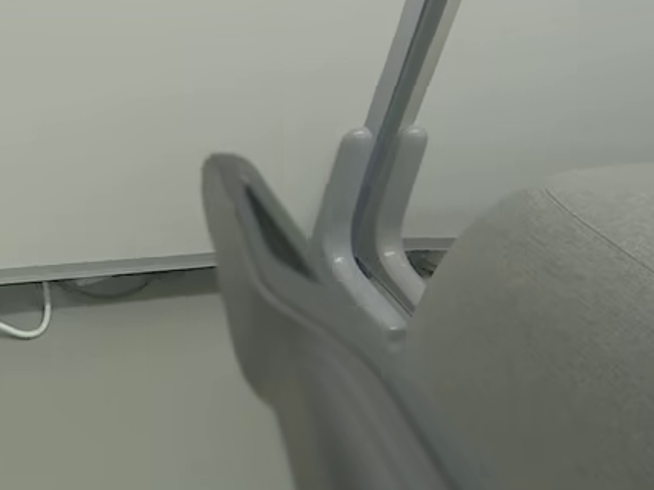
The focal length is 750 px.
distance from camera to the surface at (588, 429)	58.4 centimeters
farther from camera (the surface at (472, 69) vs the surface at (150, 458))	the surface at (472, 69)
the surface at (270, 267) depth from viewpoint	8.6 centimeters
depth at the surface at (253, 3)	72.9 centimeters
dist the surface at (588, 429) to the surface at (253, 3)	44.4 centimeters
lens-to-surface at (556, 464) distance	60.7 centimeters
